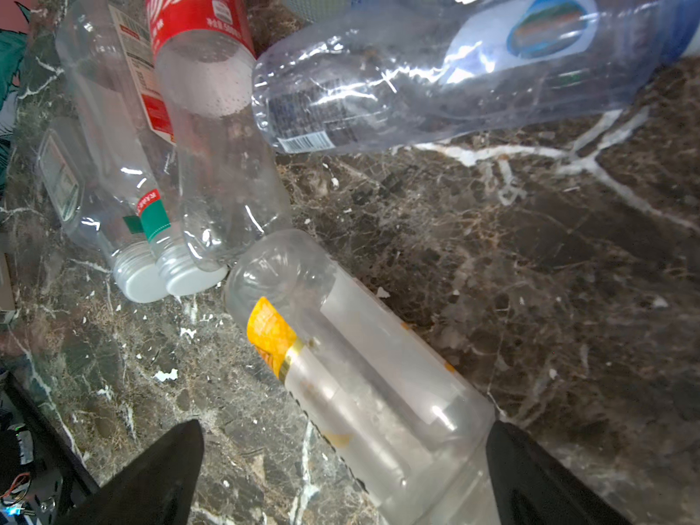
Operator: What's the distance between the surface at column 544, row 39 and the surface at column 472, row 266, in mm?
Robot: 83 millimeters
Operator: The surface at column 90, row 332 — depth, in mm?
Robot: 303 millimeters
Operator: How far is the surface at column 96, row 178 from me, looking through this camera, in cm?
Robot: 21.0 centimeters
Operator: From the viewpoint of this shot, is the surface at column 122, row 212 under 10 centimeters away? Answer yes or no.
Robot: no
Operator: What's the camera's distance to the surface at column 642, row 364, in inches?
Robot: 4.6 inches
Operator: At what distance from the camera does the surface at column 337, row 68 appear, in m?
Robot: 0.125 meters
